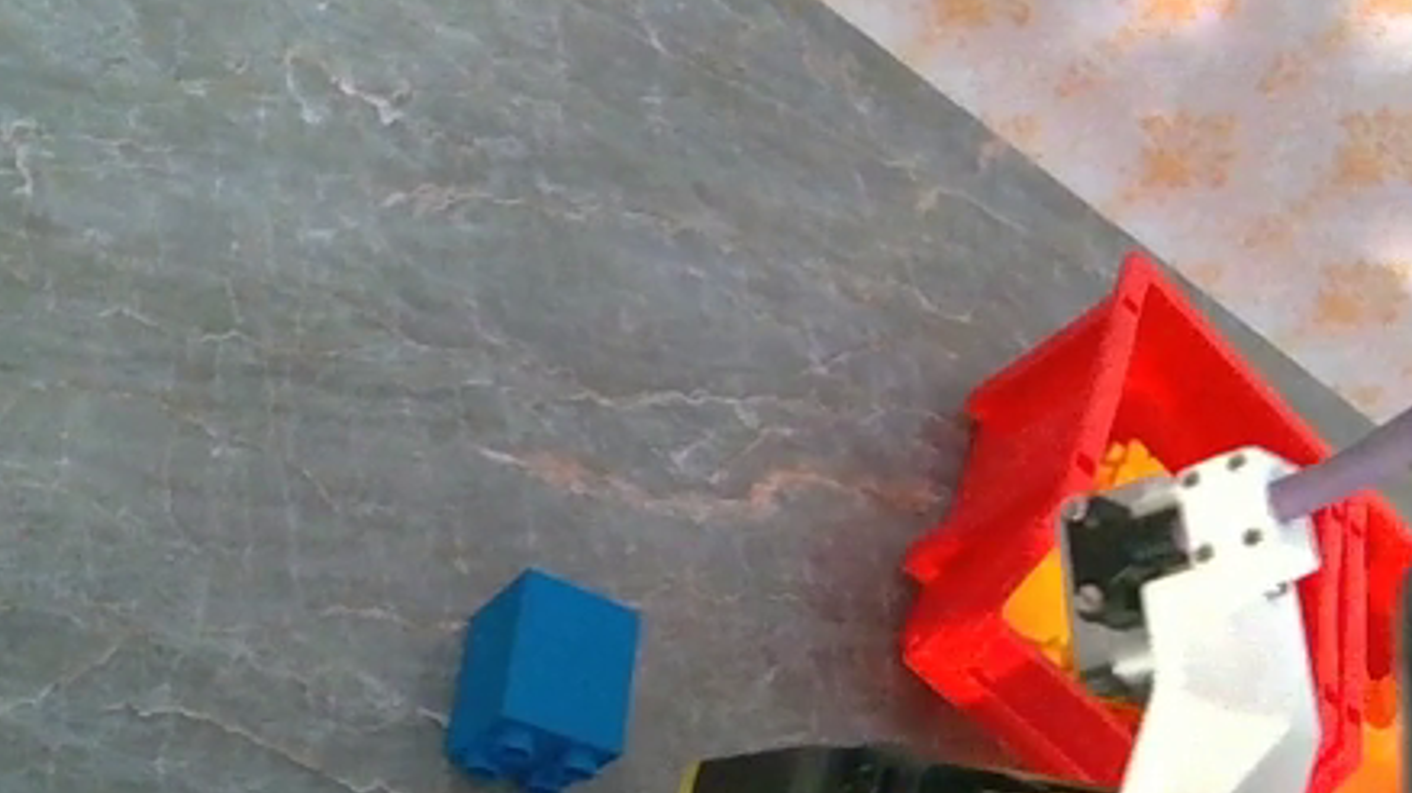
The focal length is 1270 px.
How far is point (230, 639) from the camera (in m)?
0.283
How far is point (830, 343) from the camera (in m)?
0.457
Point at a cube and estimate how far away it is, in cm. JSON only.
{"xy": [543, 685], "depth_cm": 28.7}
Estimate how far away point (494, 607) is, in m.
0.310
